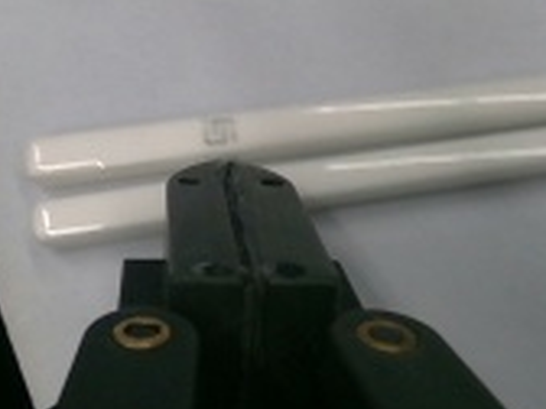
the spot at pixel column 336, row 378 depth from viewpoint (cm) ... 7
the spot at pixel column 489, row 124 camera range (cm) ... 12
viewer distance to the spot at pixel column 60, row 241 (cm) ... 11
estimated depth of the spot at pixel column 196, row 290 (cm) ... 7
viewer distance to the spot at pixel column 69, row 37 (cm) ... 12
